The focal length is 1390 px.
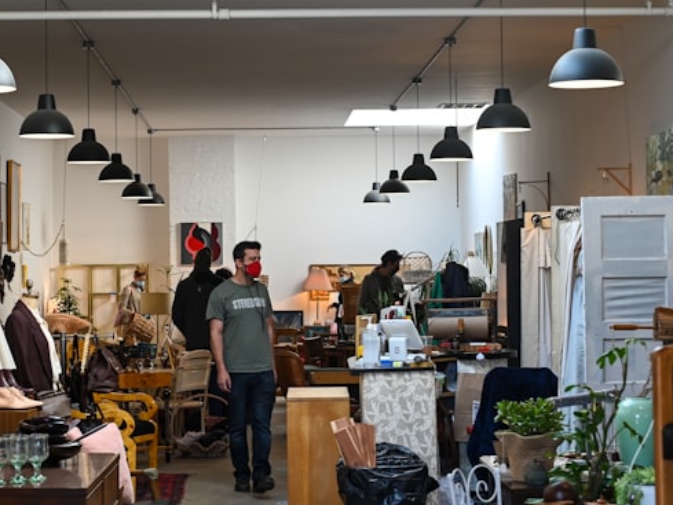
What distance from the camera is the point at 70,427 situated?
6260 millimetres

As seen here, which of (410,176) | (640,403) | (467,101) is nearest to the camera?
(640,403)

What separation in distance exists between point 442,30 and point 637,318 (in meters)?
4.09

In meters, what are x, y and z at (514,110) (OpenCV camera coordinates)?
(1.24, -0.99, 9.78)

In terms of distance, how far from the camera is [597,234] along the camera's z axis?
29.9 ft

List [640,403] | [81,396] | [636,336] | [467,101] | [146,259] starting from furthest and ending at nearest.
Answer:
1. [146,259]
2. [467,101]
3. [81,396]
4. [636,336]
5. [640,403]

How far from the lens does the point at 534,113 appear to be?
54.6 ft

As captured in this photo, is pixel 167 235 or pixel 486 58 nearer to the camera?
pixel 486 58

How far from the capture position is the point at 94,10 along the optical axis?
11.0 meters

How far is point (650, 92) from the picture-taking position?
11407 millimetres

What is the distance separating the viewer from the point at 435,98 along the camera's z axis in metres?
16.9

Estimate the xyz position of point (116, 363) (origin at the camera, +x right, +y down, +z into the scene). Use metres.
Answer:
(-1.95, 0.99, 12.30)

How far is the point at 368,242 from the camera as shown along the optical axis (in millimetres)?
21317

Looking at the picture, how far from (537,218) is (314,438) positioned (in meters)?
3.71

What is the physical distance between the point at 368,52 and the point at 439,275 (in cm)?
281

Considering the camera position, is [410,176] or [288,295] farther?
[288,295]

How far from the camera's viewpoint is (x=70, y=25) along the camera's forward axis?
11547mm

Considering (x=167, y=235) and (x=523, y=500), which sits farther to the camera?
(x=167, y=235)

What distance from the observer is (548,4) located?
11187 mm

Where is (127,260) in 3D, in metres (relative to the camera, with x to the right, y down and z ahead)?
(-3.14, 0.12, 20.76)

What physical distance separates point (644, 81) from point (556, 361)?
281cm

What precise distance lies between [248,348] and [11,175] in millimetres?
7175

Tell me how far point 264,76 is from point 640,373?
6801 millimetres
